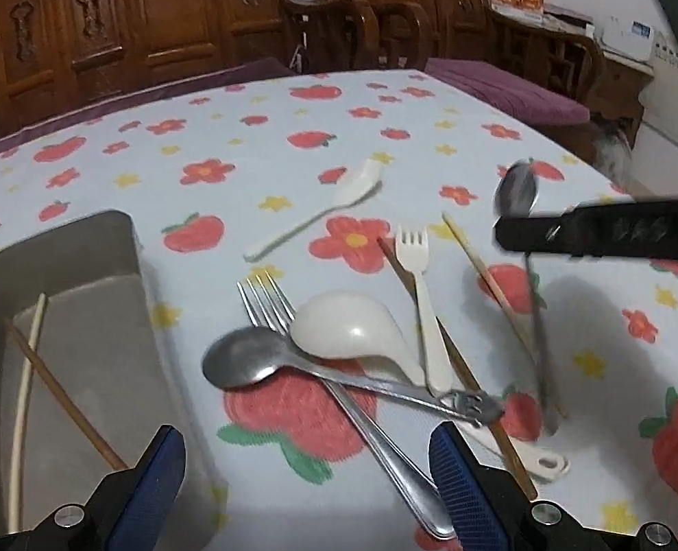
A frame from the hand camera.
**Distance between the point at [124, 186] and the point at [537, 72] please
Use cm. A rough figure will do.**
140 cm

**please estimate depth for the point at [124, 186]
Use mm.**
380 mm

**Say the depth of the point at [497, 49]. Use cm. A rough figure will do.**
137 cm

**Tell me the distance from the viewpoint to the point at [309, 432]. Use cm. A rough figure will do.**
19 cm

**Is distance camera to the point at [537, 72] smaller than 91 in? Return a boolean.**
True

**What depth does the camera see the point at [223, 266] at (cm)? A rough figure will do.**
29 cm

